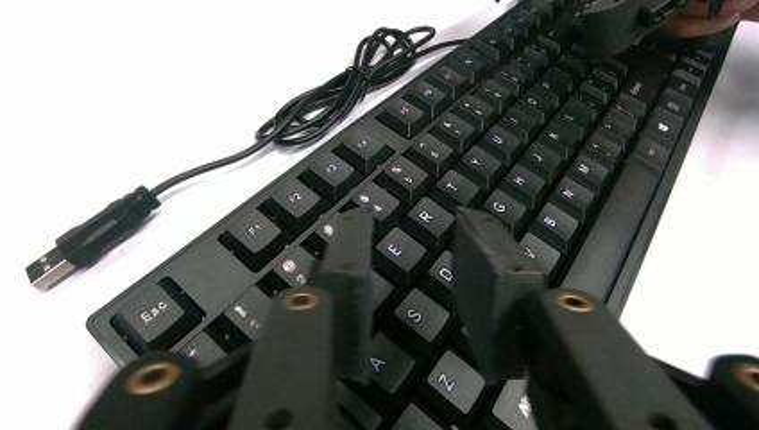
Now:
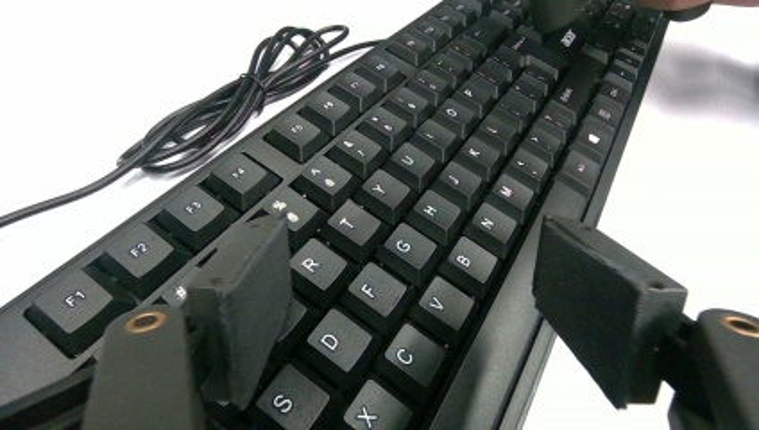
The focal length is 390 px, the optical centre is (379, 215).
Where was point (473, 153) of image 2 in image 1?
[553, 135]
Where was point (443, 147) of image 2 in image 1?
[526, 130]
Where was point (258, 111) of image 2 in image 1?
[361, 99]
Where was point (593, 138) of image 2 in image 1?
[662, 127]
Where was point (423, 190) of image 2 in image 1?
[511, 164]
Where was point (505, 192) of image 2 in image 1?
[583, 169]
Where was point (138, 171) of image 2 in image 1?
[272, 143]
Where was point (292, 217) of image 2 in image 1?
[408, 179]
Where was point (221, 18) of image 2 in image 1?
[321, 21]
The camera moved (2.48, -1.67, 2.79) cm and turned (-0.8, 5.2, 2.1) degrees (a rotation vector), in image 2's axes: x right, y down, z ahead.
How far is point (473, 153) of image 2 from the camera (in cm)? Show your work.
In image 1: (553, 135)
Lens distortion: small
Corrected for the turn = (553, 135) rotated by (0.8, -5.2, -2.1) degrees = (510, 127)
Disparity in x = 510 - 473 = 37 px
Pixels from centre = 510 - 379 = 131 px
Depth = (focal length × move right - pixels from centre × move ahead) / disparity = (390 × 2.48 - 131 × 2.79) / 37 = (967.2 - 365.49) / 37 = 601.71 / 37 = 16.3 cm
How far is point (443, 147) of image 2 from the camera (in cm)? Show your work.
In image 1: (526, 130)
Lens distortion: small
Corrected for the turn = (526, 130) rotated by (0.8, -5.2, -2.1) degrees = (484, 122)
Disparity in x = 484 - 443 = 41 px
Pixels from centre = 484 - 379 = 105 px
Depth = (focal length × move right - pixels from centre × move ahead) / disparity = (390 × 2.48 - 105 × 2.79) / 41 = (967.2 - 292.95) / 41 = 674.25 / 41 = 16.4 cm
